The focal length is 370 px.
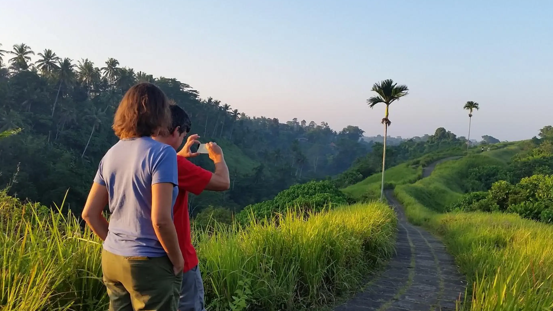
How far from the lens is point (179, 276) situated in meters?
1.73

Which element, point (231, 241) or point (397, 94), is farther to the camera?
point (397, 94)

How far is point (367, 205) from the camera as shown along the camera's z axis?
8.84 metres

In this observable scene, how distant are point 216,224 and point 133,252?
6.50 ft

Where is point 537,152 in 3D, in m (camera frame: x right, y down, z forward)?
(23.96, -0.28, 34.08)

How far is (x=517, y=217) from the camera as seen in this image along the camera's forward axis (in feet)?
35.8

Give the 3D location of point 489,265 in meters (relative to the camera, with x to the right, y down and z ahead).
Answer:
(2.39, 1.24, 4.18)

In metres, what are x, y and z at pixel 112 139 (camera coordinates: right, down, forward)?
(-19.18, -1.86, 43.58)

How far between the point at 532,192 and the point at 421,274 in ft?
48.5

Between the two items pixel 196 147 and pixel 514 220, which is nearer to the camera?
pixel 196 147

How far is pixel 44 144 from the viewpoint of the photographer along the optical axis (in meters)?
30.9

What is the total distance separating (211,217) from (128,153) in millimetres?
2105

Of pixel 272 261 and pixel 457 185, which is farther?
pixel 457 185

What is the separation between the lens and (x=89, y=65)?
160 feet

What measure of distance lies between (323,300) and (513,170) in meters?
34.6

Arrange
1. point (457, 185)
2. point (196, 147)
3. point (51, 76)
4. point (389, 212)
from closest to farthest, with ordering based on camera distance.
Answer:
point (196, 147) → point (389, 212) → point (457, 185) → point (51, 76)

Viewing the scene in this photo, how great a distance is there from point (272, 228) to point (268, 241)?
219 millimetres

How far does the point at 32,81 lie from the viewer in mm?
38249

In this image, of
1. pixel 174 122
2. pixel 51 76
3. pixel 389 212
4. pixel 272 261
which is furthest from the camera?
pixel 51 76

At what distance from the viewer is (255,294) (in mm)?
2881

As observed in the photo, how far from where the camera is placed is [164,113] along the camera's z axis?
5.59 ft

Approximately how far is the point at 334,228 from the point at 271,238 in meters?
1.18

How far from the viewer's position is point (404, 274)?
496 centimetres
